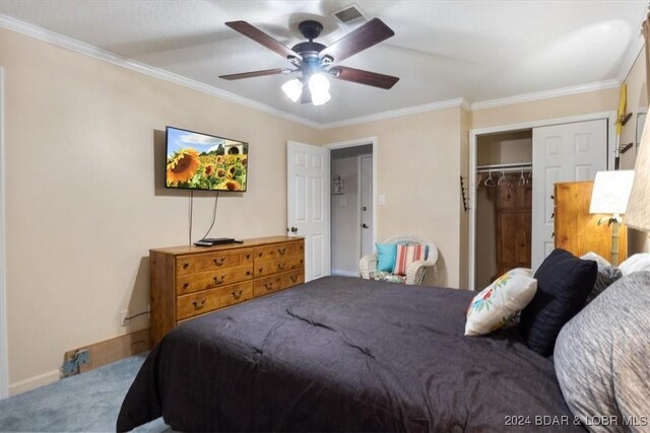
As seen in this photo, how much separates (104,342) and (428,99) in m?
3.82

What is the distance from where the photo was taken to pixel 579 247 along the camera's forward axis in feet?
8.50

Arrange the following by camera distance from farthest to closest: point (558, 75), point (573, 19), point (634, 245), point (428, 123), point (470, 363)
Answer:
point (428, 123), point (558, 75), point (634, 245), point (573, 19), point (470, 363)

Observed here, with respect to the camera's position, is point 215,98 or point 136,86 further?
point 215,98

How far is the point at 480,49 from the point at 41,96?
317 centimetres

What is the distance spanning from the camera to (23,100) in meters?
2.20

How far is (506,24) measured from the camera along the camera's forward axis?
2.19m

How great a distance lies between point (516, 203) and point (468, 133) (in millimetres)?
1173

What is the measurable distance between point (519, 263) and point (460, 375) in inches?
151

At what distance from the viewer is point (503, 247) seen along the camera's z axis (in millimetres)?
4383

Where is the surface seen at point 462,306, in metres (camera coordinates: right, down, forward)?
(0.76, 0.50, 1.84)

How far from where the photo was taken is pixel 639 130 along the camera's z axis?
2309mm

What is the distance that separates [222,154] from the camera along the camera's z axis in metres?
3.31

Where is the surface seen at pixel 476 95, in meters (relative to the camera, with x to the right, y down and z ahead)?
(1.63, -1.30, 3.57)

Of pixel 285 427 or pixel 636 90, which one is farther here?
pixel 636 90

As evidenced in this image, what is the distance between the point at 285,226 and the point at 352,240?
187cm

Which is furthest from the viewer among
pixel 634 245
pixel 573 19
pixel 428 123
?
pixel 428 123

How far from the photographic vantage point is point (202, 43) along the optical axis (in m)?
2.44

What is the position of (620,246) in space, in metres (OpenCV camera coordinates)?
(2.13, 0.22, 2.40)

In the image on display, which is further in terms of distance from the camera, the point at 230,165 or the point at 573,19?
the point at 230,165

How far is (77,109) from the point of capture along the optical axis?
2.45 metres

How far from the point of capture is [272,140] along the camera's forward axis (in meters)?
4.07

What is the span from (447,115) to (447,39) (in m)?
1.49
